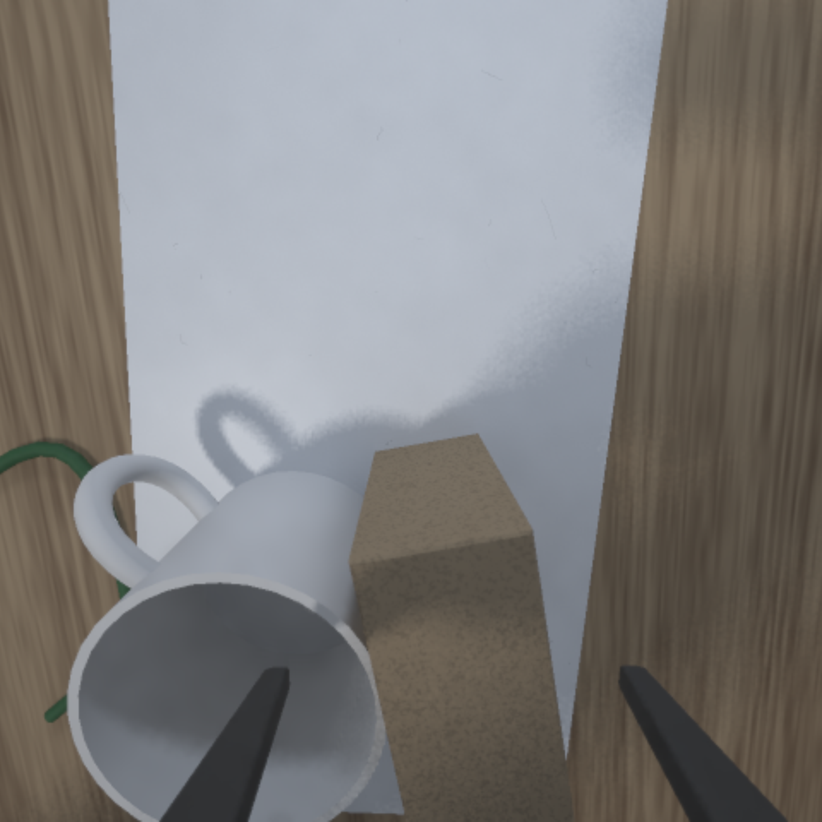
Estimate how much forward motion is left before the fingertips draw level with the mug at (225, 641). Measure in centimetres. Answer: 9.1 cm
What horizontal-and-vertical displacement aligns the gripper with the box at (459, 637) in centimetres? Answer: 0.2 cm to the right; 0.6 cm up
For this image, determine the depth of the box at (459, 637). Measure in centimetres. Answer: 12.6 cm
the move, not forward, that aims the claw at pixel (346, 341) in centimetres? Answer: 3.7 cm to the left; 7.1 cm up
